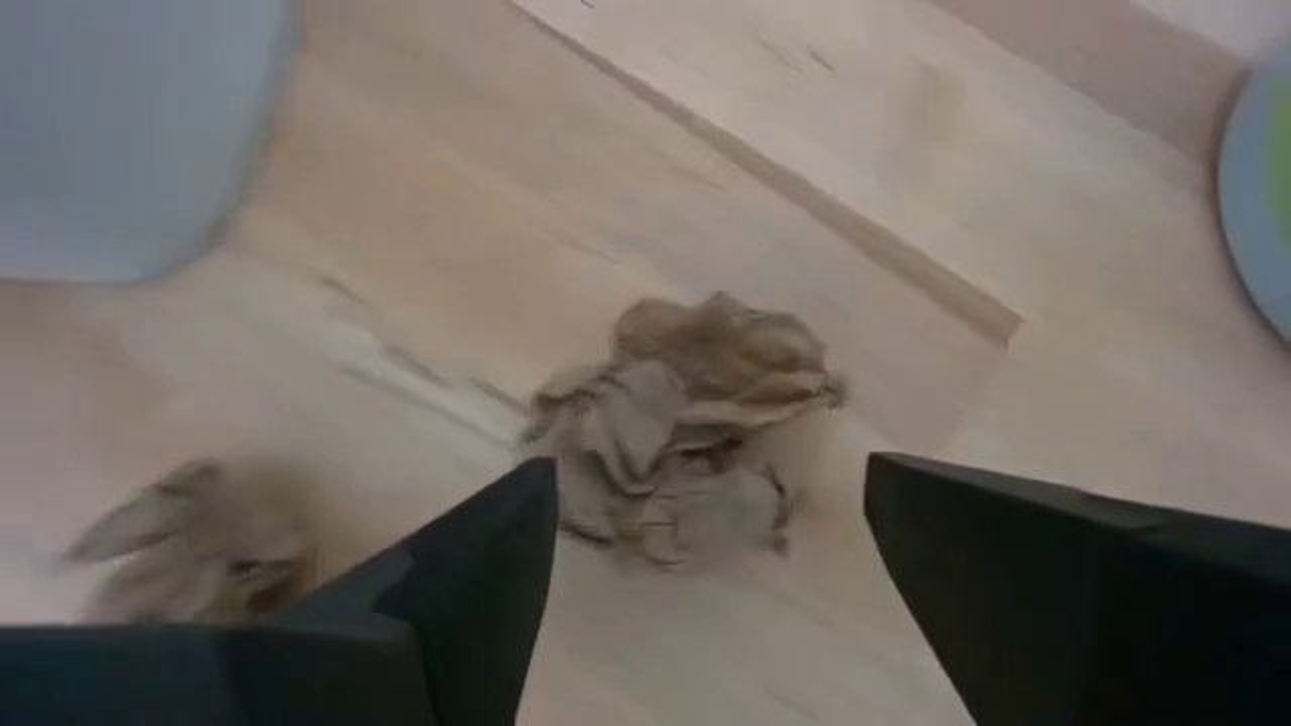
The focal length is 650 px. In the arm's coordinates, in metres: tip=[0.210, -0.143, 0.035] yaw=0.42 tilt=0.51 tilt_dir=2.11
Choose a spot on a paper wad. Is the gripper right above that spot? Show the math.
Paper wad: at (676, 420)
Where the gripper would land: (707, 474)
Offset right in the picture: about -0.007 m
Offset up in the picture: about 0.012 m
Picture right, in the arm's axes = (cos(yaw), sin(yaw)) = (cos(0.42), sin(0.42)) = (0.913, 0.408)
Picture up, in the arm's axes = (-sin(yaw), cos(yaw)) = (-0.408, 0.913)
Move = offset right * picture right + offset up * picture up = -0.007 * (0.913, 0.408) + 0.012 * (-0.408, 0.913) = (-0.011, 0.008) m
New position = tip + move = (0.210, -0.143) + (-0.011, 0.008) = (0.199, -0.135) m
Distance to move = sqrt((-0.011)^2 + 0.008^2) = 0.014 m
Lined up (within 0.02 m)? 0.014 < 0.02, so yes
